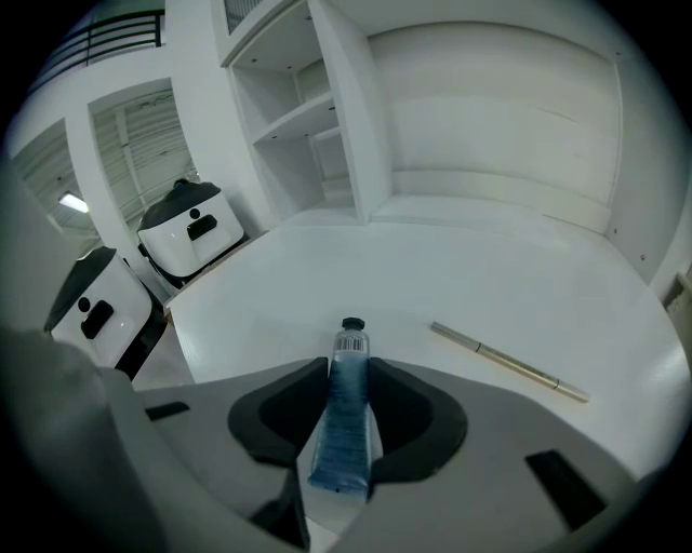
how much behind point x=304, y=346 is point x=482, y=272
about 0.022 m
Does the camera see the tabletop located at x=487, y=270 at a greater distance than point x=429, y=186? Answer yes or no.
no
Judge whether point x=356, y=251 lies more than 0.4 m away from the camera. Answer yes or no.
no
